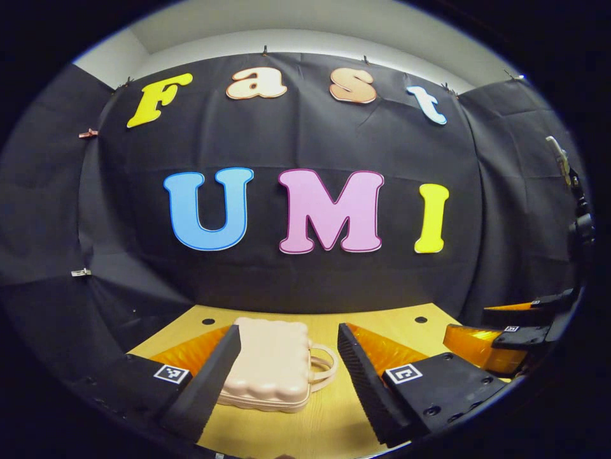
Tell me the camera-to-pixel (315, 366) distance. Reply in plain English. Maybe 43.8 centimeters.
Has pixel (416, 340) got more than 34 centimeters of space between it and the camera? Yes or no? Yes
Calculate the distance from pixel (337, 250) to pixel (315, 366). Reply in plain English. Around 43.8 centimeters.
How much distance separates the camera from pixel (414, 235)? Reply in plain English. Pixel (414, 235) sits about 70.9 centimeters away.
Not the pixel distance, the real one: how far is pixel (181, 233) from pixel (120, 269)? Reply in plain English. Roughly 38.8 centimeters.
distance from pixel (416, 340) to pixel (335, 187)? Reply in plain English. Roughly 67.3 centimeters.
